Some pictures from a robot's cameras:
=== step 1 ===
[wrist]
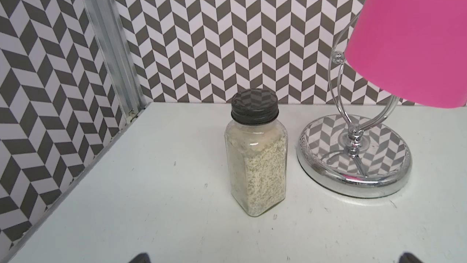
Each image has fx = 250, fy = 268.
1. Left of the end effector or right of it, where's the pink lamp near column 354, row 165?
right
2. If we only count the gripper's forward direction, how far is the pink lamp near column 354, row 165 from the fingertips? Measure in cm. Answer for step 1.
17.5
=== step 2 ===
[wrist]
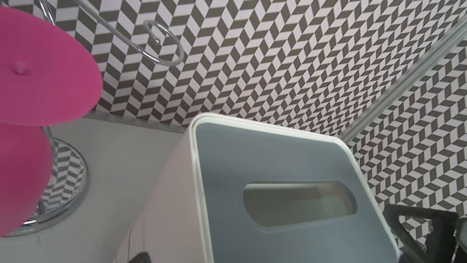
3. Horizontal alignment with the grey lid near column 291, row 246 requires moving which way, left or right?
right
